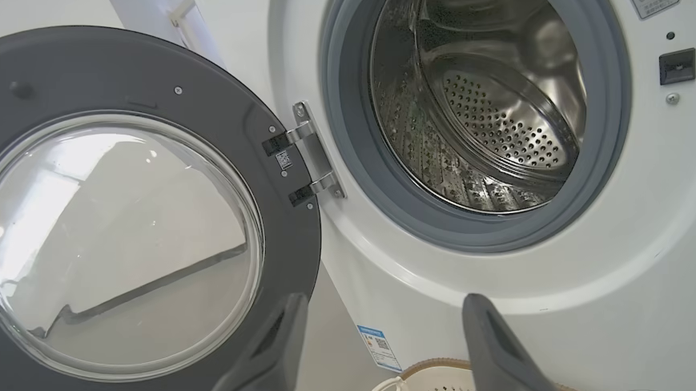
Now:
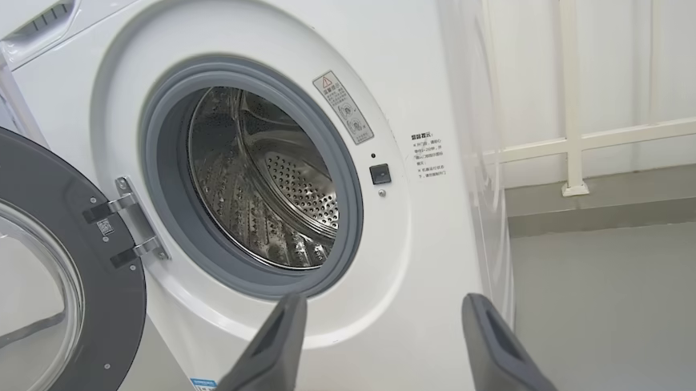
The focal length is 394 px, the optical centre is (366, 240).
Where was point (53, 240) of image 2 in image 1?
[235, 173]
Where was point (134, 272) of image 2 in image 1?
[311, 211]
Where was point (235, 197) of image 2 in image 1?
[408, 128]
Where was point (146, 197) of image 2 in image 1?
[325, 125]
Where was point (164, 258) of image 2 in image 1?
[340, 196]
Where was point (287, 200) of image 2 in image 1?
[464, 131]
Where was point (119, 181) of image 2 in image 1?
[297, 107]
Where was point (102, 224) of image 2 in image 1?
[280, 157]
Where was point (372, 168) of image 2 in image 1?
[665, 58]
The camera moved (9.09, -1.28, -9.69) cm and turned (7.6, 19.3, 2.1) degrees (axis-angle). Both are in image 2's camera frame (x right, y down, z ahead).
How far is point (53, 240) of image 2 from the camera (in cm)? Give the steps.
Same point in image 1: (235, 173)
Lens distortion: small
With the camera's turn undone = (235, 173) rotated by (-7.6, -19.3, -2.1) degrees = (63, 227)
Shift in y = 227 − 240 = -13 px
Pixels from centre = 227 − 240 = -13 px
Depth = (focal length × move down − pixels from centre × move ahead) / shift = (394 × (-1.28) − (-13) × (-9.69)) / (-13) = (-504.32 − 125.97) / (-13) = -630.29 / (-13) = 48.5 cm
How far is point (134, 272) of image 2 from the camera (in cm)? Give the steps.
Same point in image 1: (311, 211)
Lens distortion: small
With the camera's turn undone = (311, 211) rotated by (-7.6, -19.3, -2.1) degrees = (163, 268)
Shift in x = 163 − 134 = 29 px
Pixels from centre = 163 − 366 = -203 px
Depth = (focal length × move right − pixels from centre × move ahead) / shift = (394 × 9.09 − (-203) × (-9.69)) / 29 = (3581.46 − 1967.07) / 29 = 1614.39 / 29 = 55.7 cm
